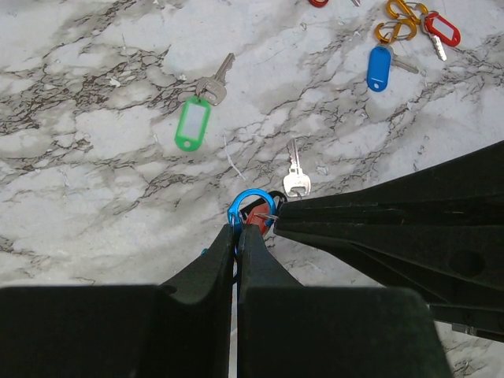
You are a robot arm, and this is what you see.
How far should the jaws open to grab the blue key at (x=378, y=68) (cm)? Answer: About 2.2 centimetres across.
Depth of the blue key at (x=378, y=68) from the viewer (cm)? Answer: The camera is 30.6 centimetres from the blue key at (x=378, y=68).
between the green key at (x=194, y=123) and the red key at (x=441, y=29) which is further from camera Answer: Probably the red key.
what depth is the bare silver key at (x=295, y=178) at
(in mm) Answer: Around 272 millimetres.
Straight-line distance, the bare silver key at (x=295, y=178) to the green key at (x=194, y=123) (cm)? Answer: About 9.9 centimetres, straight-line.
